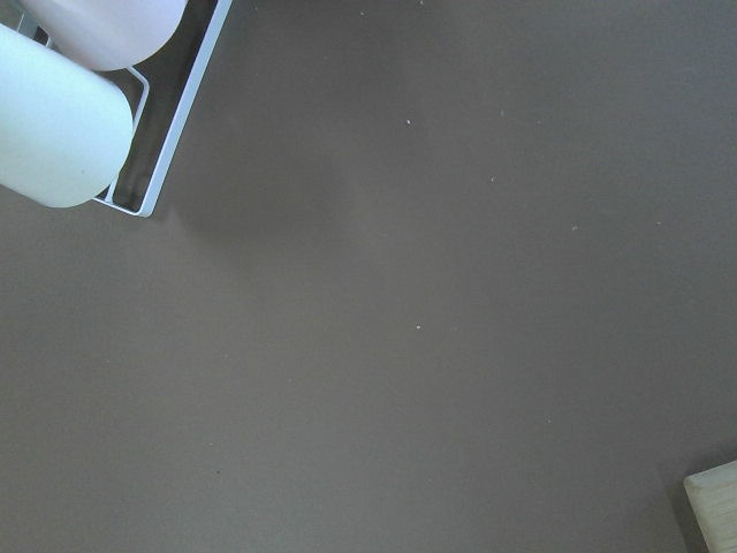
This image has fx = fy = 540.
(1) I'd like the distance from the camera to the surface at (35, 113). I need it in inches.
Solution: Approx. 9.3 in.
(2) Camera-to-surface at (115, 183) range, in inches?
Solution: Approx. 14.4 in.
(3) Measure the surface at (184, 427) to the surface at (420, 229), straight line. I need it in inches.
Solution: Approx. 8.3 in.
